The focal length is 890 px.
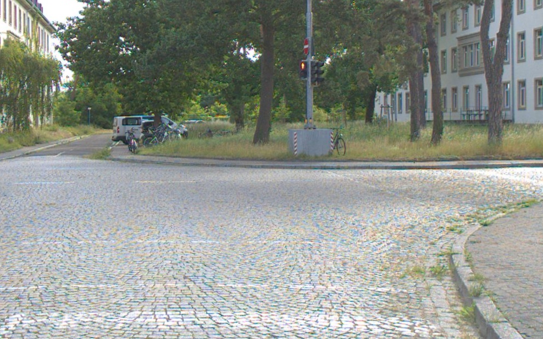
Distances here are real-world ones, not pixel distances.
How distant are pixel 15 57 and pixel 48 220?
49.1 metres

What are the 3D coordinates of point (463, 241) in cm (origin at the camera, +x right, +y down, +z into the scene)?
(237, 84, 1128)

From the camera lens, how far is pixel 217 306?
7.42 meters

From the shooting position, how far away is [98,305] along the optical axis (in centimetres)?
734

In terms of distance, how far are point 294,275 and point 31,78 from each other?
5479cm

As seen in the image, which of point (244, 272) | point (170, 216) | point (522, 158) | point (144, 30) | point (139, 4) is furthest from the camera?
point (144, 30)

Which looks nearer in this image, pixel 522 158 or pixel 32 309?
pixel 32 309

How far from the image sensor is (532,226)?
41.4 ft

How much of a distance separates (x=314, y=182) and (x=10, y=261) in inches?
489

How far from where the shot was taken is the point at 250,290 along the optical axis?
806 cm

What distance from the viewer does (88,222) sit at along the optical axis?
1313cm

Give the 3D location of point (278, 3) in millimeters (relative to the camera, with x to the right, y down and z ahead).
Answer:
(303, -6395, 35636)

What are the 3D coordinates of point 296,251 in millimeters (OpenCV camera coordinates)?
(289, 917, 10600)

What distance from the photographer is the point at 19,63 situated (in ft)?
197

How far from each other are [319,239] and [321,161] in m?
19.7

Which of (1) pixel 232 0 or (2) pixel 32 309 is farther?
(1) pixel 232 0

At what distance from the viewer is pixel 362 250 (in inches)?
430

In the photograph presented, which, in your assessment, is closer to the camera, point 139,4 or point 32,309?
point 32,309

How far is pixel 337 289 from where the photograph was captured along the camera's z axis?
327 inches

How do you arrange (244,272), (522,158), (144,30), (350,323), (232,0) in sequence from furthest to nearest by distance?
(144,30) > (232,0) > (522,158) > (244,272) > (350,323)

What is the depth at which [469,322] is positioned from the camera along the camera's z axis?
23.8ft

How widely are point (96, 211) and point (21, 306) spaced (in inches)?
299

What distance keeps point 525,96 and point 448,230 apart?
58.7m
